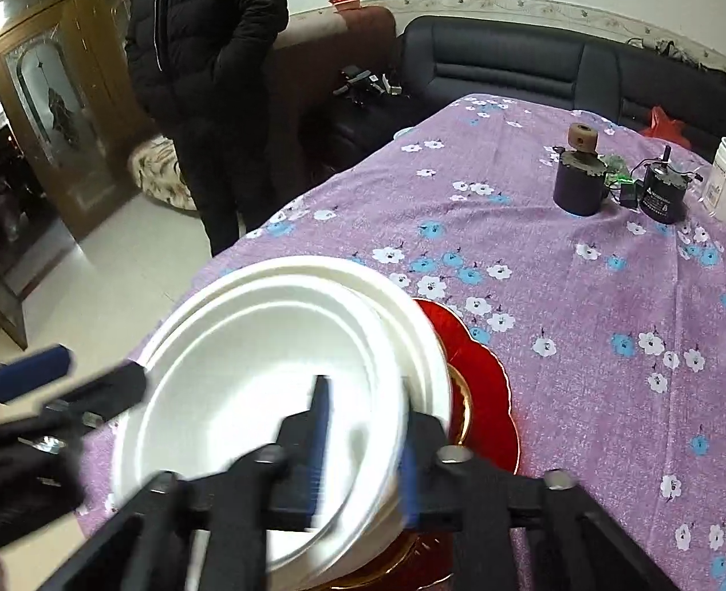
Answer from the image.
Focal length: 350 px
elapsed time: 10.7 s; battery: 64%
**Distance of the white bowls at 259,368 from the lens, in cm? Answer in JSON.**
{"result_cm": 15.9}

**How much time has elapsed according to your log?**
10.7 s

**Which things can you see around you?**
I can see white bowls, a red scalloped dish, a purple flowered cloth, two dark cylindrical objects, a black sofa and a person in dark clothes.

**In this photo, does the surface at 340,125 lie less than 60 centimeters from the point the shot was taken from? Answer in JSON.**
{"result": false}

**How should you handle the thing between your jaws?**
Hold it firmly by the rim without squeezing too hard, and keep it steady as you move it.

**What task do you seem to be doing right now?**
Gripping a bowl to move it

